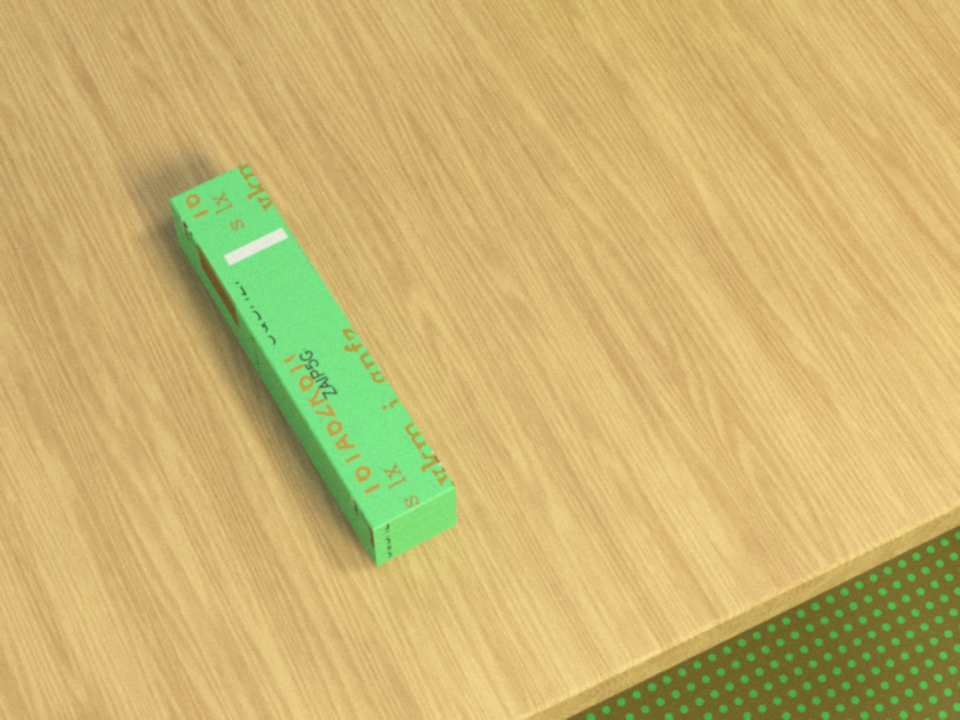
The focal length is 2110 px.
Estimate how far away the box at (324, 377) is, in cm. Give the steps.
Actual size ≈ 20.0 cm
Edges: (205, 182), (424, 541)
Size in the image = √((424 − 205)² + (541 − 182)²) = 421 px
Distance from the camera = focal length × actual size ÷ size in the image = 2110 × 20.0 ÷ 421 = 100.2 cm
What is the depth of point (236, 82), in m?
1.066
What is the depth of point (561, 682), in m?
0.910
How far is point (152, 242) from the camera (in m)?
1.019
